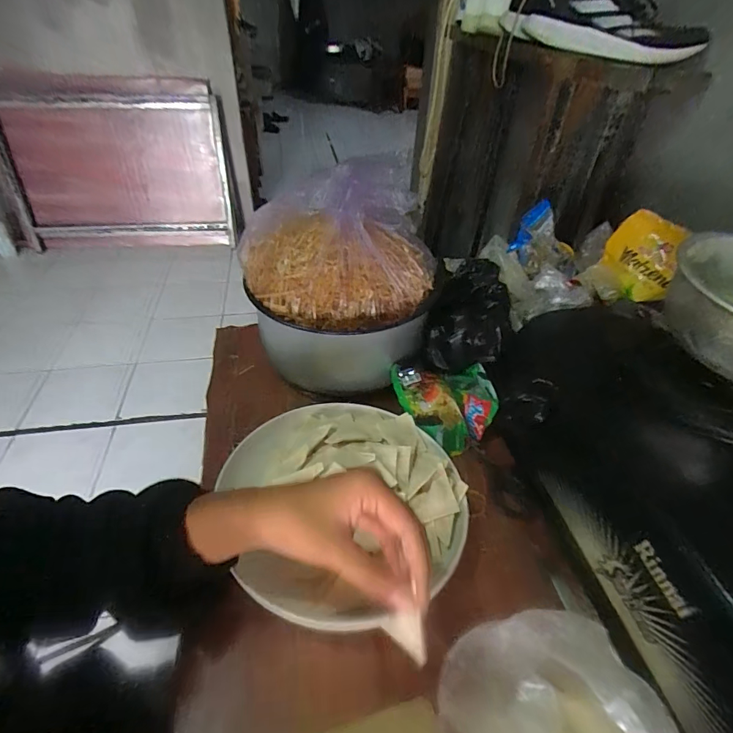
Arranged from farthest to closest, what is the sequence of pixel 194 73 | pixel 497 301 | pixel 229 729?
pixel 194 73 → pixel 497 301 → pixel 229 729

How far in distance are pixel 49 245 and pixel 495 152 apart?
2276 millimetres

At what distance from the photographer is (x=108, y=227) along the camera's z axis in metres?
2.234

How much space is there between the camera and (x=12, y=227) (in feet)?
6.877

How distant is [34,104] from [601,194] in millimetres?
2273

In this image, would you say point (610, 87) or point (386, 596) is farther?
point (610, 87)

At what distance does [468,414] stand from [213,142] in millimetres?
2076

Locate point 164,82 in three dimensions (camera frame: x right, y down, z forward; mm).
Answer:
(-914, -1284, 1956)

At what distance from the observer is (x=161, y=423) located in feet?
4.659

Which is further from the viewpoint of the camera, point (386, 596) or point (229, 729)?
point (229, 729)

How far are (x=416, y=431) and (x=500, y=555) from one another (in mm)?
137

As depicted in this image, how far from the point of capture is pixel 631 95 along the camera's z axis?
79.5 centimetres

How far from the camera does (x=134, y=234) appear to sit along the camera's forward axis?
2289 mm

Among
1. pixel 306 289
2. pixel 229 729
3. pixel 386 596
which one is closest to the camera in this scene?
pixel 386 596

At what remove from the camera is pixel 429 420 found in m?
0.457

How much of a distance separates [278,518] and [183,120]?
2310 millimetres

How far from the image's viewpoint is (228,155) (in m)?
2.023

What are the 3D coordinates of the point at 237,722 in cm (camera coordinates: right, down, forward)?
(-8.9, 24.5, 29.8)

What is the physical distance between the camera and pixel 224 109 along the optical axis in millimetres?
1780

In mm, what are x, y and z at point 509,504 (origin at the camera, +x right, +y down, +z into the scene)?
(143, 138, 432)

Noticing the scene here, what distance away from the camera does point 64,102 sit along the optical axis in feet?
6.378

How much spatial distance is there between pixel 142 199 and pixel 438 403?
2.187m

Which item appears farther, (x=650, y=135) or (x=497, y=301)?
(x=650, y=135)
